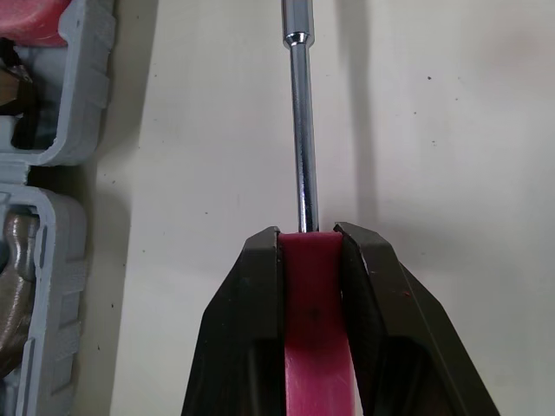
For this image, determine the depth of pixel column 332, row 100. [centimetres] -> I'd say 11.9 centimetres.
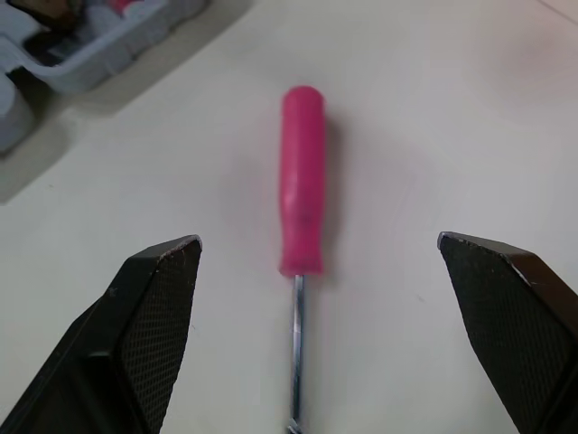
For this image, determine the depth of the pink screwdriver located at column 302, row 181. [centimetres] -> I'd say 14.7 centimetres.
